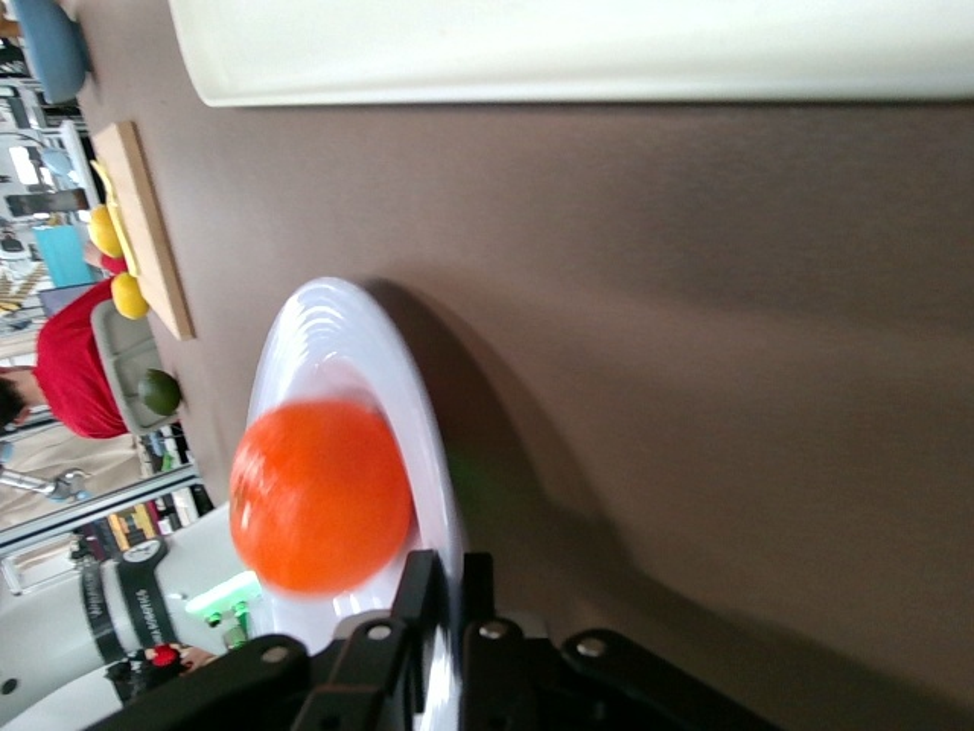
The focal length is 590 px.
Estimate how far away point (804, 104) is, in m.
0.084
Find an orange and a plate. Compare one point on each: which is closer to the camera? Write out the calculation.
Orange: at (320, 486), depth ≈ 18.7 cm
Plate: at (332, 346), depth ≈ 22.6 cm
Compare the depths: 18.7 < 22.6
Answer: orange
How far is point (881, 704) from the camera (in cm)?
10.3
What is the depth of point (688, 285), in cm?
11.1
